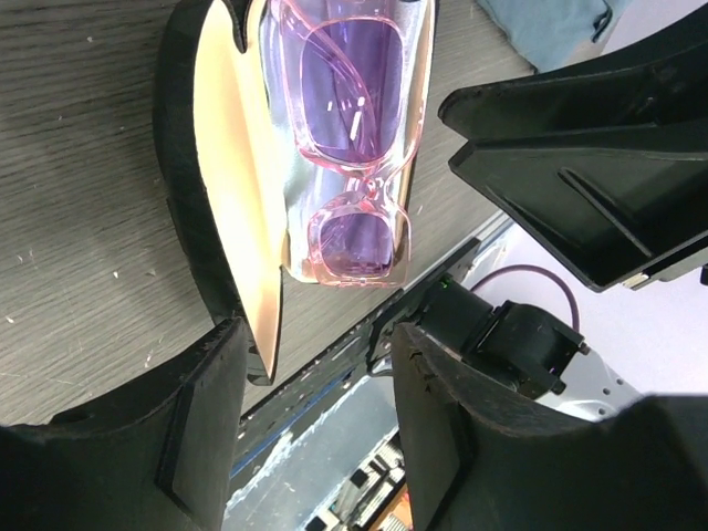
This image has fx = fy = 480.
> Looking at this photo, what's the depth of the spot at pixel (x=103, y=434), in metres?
0.053 m
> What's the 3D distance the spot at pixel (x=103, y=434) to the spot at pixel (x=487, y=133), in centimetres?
18.6 cm
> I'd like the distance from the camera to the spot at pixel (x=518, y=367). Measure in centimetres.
43.4 cm
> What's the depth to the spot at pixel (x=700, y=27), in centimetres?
18.4 cm
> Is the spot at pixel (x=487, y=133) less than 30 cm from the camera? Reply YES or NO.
YES
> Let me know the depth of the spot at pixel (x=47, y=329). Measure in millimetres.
150 mm
